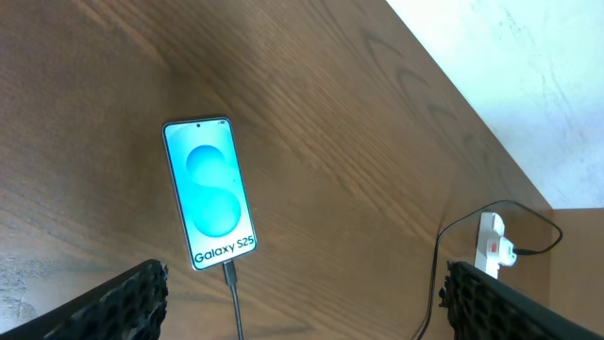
Q: Measure longest side of the phone.
A) 7cm B) 14cm
A: B
Q: How wide does the hand have to open to take the phone?
A) 7cm B) 4cm
A: A
